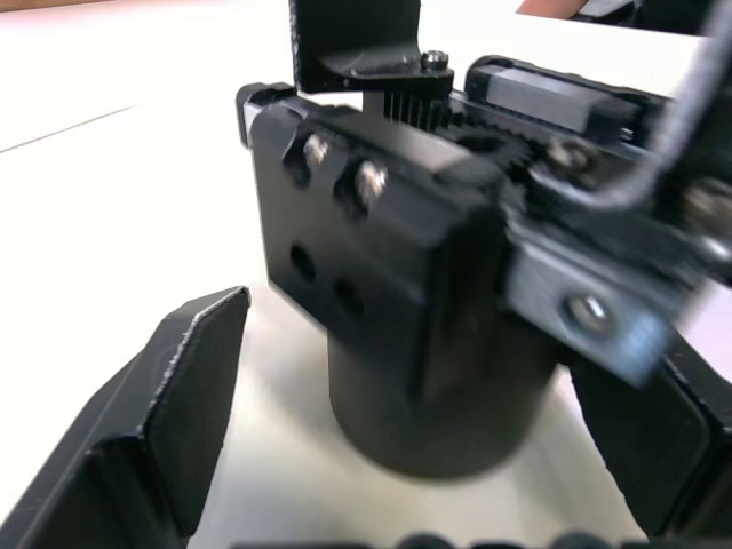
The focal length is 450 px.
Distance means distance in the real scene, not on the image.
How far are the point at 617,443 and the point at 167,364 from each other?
75 millimetres

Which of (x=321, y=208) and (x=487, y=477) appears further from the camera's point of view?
(x=487, y=477)

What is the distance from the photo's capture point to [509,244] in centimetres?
6.0

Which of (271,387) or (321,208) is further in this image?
(271,387)

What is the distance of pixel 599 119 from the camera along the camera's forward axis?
7.0cm

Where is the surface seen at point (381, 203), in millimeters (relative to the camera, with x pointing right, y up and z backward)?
(2, 9, -58)

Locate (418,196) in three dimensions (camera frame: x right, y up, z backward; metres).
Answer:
(0.007, 0.009, -0.056)

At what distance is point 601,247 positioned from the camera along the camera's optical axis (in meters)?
0.059

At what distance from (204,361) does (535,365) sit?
58 mm

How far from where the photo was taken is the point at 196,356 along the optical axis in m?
0.070

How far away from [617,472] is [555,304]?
40mm

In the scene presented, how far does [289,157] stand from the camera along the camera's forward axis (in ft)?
0.213

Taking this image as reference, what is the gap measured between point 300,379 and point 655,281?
0.260ft

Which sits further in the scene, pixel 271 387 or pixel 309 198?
pixel 271 387

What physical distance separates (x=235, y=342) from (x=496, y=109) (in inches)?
2.47

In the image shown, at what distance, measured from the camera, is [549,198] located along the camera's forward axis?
63 mm

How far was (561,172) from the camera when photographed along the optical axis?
65 millimetres

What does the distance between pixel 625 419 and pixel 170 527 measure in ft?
0.241

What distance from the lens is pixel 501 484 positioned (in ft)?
0.308

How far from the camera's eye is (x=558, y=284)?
0.194ft

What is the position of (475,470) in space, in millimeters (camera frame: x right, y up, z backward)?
(23, -42, -93)
